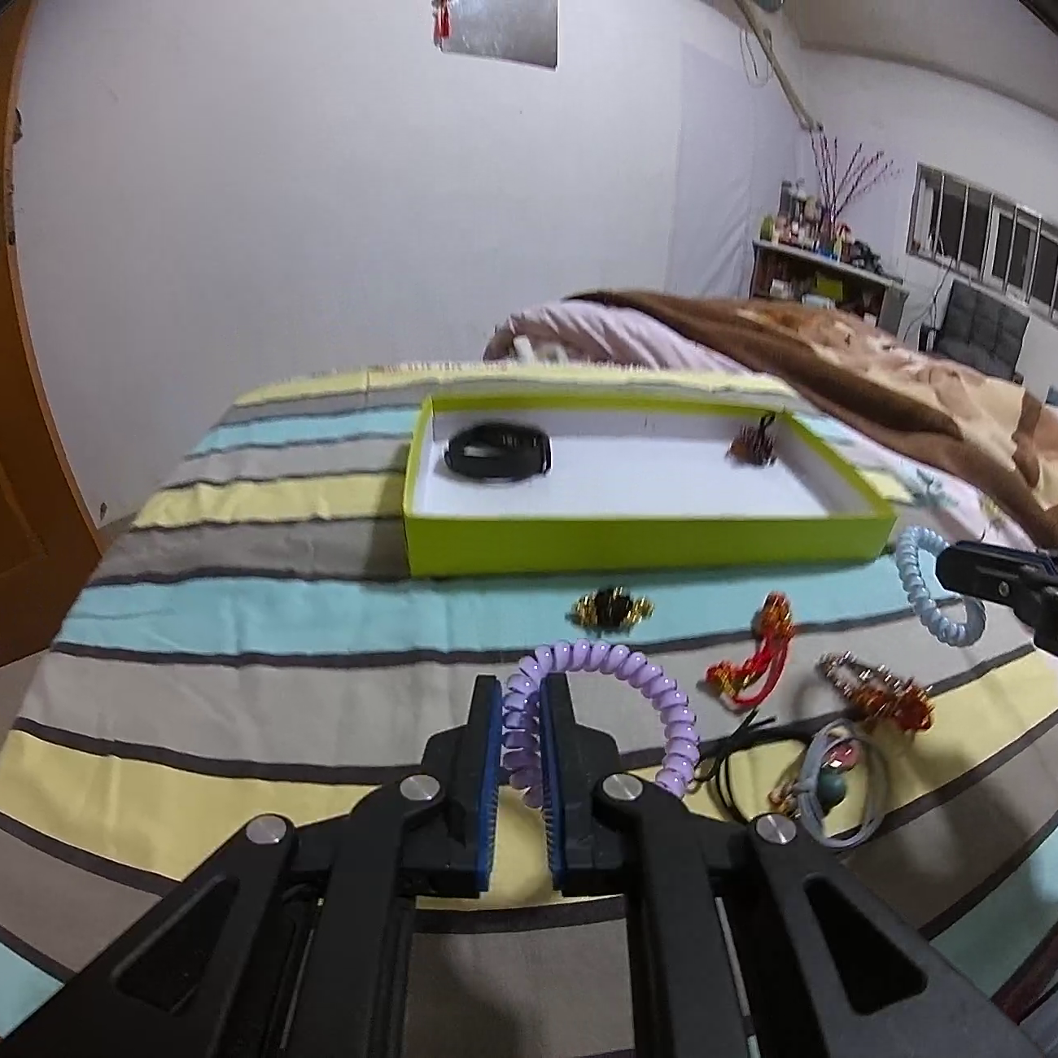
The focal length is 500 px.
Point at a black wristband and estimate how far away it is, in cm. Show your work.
Location: (482, 461)
Opposite edges: (445, 451), (549, 451)
Size in pixels = 549 − 445 = 104 px
Real size ≈ 6.4 cm
Depth = focal length × real size ÷ size in pixels = 500 × 6.4 ÷ 104 = 30.8 cm
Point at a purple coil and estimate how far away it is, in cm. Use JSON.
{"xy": [581, 655], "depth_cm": 13.1}
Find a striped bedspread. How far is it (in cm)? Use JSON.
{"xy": [251, 655], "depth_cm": 19.1}
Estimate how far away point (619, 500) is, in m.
0.286
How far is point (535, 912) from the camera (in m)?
0.121
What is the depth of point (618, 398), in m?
0.338
